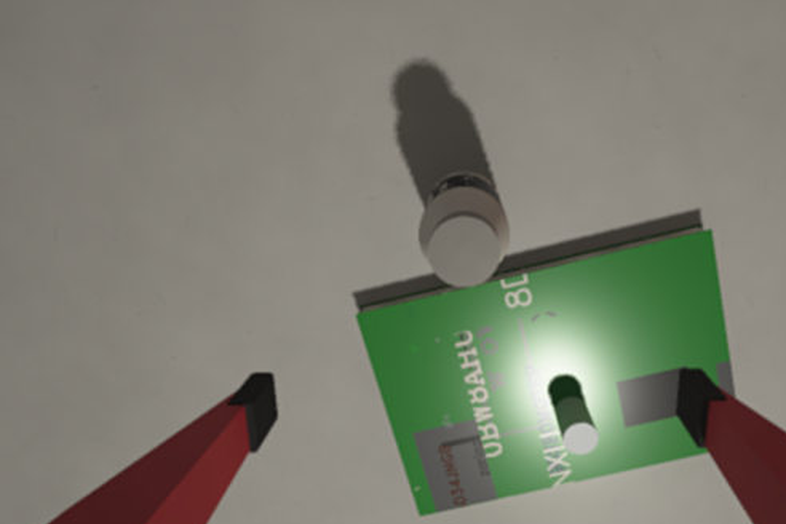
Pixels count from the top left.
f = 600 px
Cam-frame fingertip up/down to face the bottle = Up.
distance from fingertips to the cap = 8.1 inches.
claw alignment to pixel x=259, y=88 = Left: 4.6 inches, up: 3.0 inches.
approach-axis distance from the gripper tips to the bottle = 4.3 inches.
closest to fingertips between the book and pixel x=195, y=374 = The book.
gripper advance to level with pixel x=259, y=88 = 8.2 inches.
